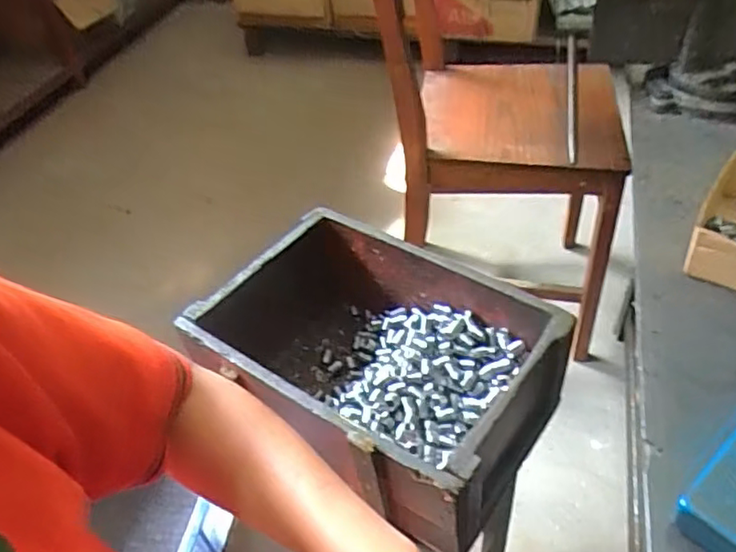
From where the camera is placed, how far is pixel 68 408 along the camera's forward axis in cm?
26.9

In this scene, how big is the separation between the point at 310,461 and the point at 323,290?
0.494 m

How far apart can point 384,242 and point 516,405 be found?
0.872 ft

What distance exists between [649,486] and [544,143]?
2.445 ft

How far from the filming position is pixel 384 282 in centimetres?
78.3

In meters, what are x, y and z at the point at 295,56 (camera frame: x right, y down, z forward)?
(-0.272, -0.846, 2.483)

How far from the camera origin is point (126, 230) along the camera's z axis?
1799 millimetres

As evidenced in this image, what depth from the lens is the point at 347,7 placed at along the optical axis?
8.174 feet

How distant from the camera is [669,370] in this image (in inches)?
19.66

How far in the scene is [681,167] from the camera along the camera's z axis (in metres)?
0.717

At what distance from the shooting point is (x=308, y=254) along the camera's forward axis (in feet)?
2.718

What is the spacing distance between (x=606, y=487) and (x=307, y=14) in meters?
1.964

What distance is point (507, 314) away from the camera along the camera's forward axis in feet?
2.216

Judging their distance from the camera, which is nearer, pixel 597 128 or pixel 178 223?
pixel 597 128

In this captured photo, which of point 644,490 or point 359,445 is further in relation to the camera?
point 359,445

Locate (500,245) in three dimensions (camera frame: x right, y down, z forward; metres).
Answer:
(0.358, -0.080, 1.645)

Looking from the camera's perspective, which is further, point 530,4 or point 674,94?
point 530,4

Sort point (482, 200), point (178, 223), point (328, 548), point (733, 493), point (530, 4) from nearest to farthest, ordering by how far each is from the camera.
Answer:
point (328, 548)
point (733, 493)
point (482, 200)
point (178, 223)
point (530, 4)

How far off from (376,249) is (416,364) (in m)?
0.151

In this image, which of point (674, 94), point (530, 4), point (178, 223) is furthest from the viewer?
point (530, 4)

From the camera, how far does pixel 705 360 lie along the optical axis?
502mm

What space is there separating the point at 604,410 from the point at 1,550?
3.680 feet

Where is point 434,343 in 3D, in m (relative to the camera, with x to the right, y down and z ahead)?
(0.078, 0.079, 0.711)
